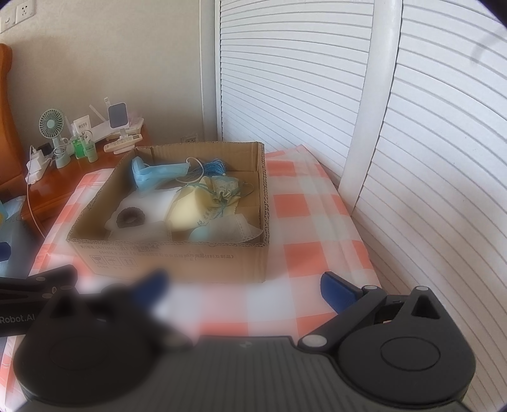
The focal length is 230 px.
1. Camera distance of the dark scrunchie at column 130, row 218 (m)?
Around 0.336 meters.
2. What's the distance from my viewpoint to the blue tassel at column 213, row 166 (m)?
Around 0.443 meters.
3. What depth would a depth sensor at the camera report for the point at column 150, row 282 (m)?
Around 0.109 meters.
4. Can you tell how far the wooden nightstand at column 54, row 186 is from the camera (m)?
Around 0.551 meters.
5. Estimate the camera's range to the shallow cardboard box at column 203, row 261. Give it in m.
Around 0.252 meters.
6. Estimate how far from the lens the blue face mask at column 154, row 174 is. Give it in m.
Around 0.367 meters.
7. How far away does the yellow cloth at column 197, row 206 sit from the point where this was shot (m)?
Around 0.324 meters.
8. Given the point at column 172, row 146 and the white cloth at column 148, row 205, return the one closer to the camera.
The white cloth at column 148, row 205.
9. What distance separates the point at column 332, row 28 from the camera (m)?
Around 0.330 meters.
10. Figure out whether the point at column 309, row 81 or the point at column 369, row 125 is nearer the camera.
The point at column 369, row 125.
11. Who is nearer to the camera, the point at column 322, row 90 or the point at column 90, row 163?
The point at column 322, row 90.
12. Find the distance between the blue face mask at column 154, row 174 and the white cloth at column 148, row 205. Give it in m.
Around 0.052 meters.
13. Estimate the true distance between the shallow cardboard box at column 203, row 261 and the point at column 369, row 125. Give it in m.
Around 0.326 meters.
